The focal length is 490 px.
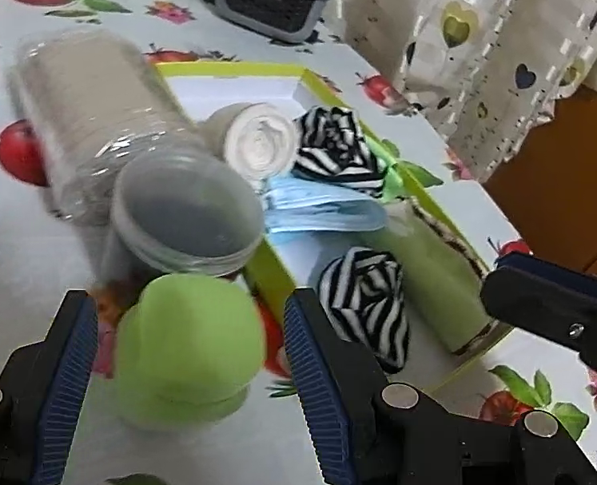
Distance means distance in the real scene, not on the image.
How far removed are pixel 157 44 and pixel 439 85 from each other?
549mm

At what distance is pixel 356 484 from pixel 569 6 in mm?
967

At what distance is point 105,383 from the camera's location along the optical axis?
0.669 feet

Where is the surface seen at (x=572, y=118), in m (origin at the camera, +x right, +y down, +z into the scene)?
(0.615, -0.238, 0.937)

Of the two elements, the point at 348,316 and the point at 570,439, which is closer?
the point at 570,439

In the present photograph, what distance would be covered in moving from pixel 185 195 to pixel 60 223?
8.4cm

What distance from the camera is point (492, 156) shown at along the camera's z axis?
1.00 metres

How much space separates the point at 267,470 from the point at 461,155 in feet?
3.25

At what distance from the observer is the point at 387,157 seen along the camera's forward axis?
36.3cm

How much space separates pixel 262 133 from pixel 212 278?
0.11 m

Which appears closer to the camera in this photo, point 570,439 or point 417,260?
point 570,439

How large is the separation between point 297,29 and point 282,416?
0.42m

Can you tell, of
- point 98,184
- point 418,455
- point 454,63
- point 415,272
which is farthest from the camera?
point 454,63

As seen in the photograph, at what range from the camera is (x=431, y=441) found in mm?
76

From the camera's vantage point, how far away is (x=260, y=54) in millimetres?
487

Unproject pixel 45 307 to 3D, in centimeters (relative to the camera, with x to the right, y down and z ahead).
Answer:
(-11.9, 3.4, 21.2)

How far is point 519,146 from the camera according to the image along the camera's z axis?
1.00m

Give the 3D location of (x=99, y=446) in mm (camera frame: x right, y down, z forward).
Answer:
(-79, 89, 184)

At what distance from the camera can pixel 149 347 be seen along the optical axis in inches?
6.34

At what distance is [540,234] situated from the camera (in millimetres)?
1038

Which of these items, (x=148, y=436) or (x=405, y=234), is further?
(x=405, y=234)

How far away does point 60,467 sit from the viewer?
0.246 ft

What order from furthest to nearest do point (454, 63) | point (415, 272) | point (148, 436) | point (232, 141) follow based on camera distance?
point (454, 63)
point (415, 272)
point (232, 141)
point (148, 436)
